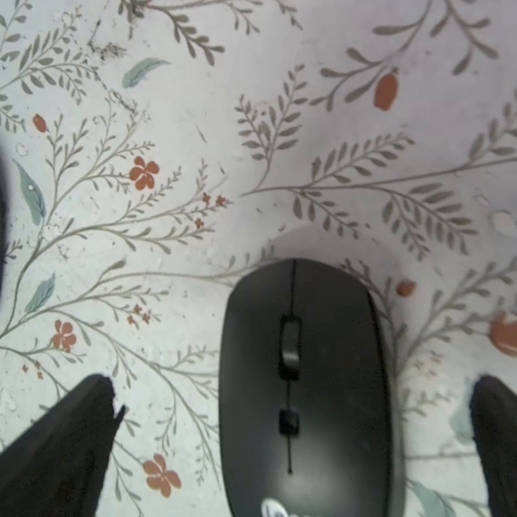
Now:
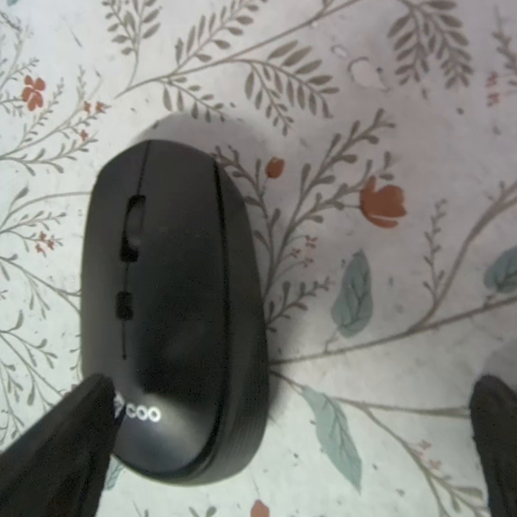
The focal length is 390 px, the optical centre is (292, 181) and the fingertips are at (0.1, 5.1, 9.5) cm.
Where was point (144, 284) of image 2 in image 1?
[308, 404]
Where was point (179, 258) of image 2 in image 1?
[340, 380]
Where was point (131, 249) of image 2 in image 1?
[290, 368]
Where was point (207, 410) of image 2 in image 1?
out of view
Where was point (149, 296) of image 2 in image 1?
[314, 415]
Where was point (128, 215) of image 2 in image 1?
[282, 333]
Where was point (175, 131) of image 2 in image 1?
[303, 238]
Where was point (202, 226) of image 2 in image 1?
[360, 350]
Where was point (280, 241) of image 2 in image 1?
[405, 352]
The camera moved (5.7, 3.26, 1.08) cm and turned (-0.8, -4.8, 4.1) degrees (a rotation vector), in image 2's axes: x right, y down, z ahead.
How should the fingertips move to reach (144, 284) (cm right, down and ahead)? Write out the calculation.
In image 1: (308, 404)
Lens distortion: small
Without the rotation = (308, 404) rotated by (0.8, 4.8, -4.1) degrees = (356, 396)
Parallax in x = 356 - 144 = 212 px
Pixels from centre = 356 - 292 = 64 px
Depth = (focal length × move right - pixels from centre × move ahead) / parallax = (390 × 5.7 - 64 × 1.08) / 212 = (2223 - 69.12) / 212 = 2153.88 / 212 = 10.2 cm
Right of the camera ≈ -3.9 cm
Down from the camera ≈ 2.5 cm
Offset = (right, down, depth) - fingertips = (-3.9, 2.5, 10.2) - (0.1, 5.1, 9.5) = (-4.0, -2.6, 0.7) cm
If I closed now, would that point be between the fingertips? no
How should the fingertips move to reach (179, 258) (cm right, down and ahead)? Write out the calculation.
In image 1: (340, 380)
Lens distortion: small
Without the rotation = (340, 380) rotated by (0.8, 4.8, -4.1) degrees = (387, 371)
Parallax in x = 387 - 179 = 208 px
Pixels from centre = 387 - 292 = 95 px
Depth = (focal length × move right - pixels from centre × move ahead) / parallax = (390 × 5.7 - 95 × 1.08) / 208 = (2223 - 102.6) / 208 = 2120.4 / 208 = 10.2 cm
Right of the camera = (x - centre x) × depth / focal length = (179 - 292) × 10.2 / 390 = -3.0 cm
Down from the camera = (y - centre y) × depth / focal length = (258 - 181) × 10.2 / 390 = 2.0 cm
Offset = (right, down, depth) - fingertips = (-3.0, 2.0, 10.2) - (0.1, 5.1, 9.5) = (-3.1, -3.1, 0.7) cm
If I closed now, would that point be between the fingertips? no
